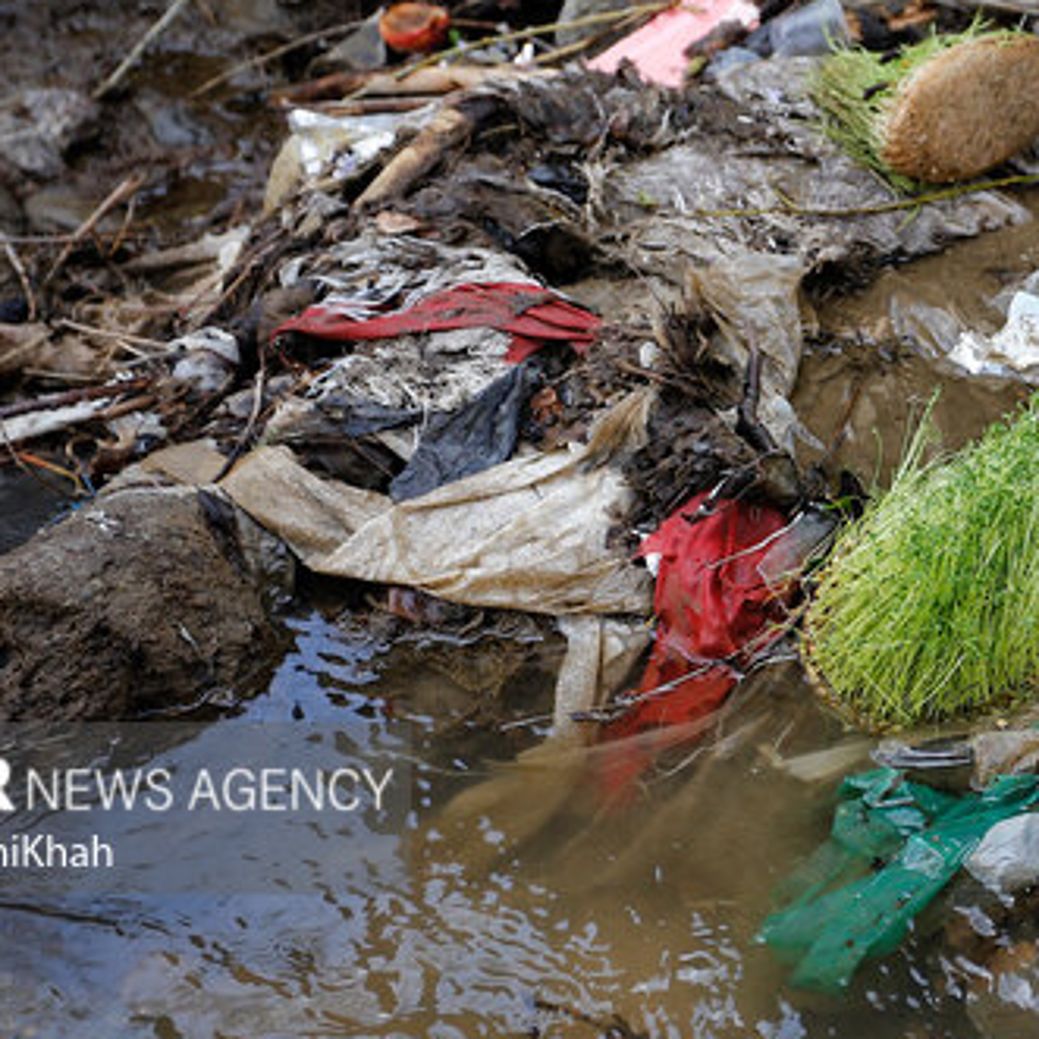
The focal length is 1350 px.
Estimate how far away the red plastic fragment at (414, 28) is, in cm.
628.1
